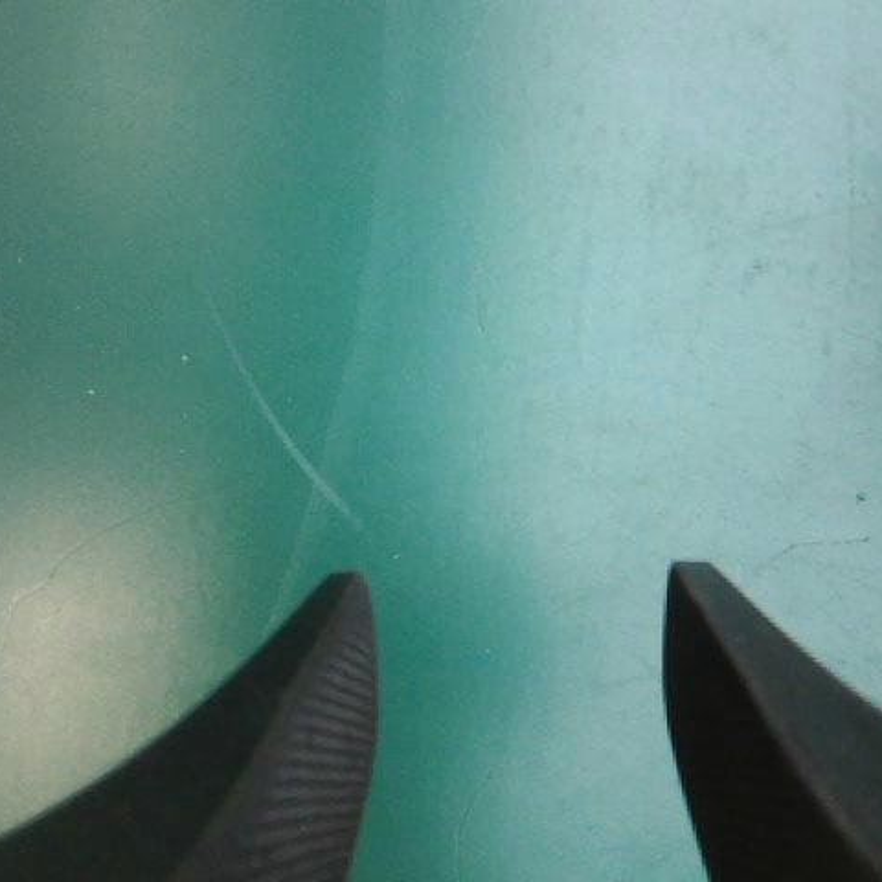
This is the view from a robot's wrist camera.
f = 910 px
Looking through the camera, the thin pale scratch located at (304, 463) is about 11 inches away.
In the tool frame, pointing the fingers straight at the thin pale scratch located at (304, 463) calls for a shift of 2 inches to the left and 2 inches down.
